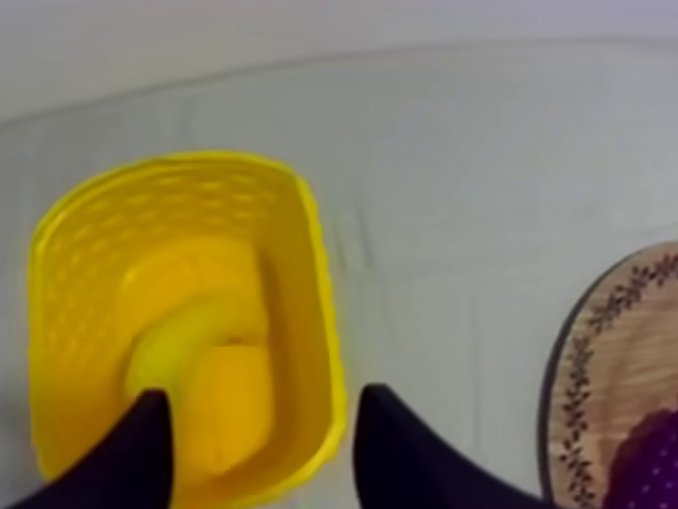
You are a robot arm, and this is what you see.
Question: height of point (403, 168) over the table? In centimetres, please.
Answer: 0.0

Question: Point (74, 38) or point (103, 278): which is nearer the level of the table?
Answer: point (103, 278)

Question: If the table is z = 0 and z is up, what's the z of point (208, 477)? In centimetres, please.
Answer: 1.6

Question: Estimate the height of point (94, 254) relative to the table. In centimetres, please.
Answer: 5.8

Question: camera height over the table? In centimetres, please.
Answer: 45.0

